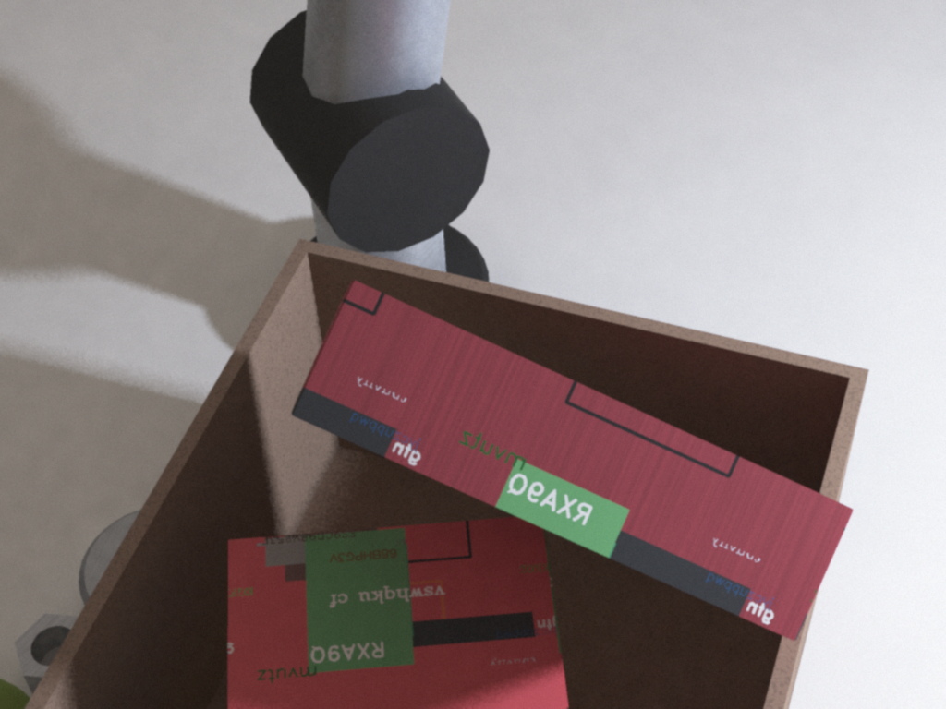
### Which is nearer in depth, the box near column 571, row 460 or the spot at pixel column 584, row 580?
The box near column 571, row 460.

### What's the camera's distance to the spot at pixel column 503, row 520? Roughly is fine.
~74 cm.

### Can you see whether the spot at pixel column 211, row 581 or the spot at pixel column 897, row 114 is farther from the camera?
The spot at pixel column 897, row 114.

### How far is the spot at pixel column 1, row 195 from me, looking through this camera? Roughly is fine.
~114 cm.

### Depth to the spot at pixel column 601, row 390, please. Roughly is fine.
~85 cm.

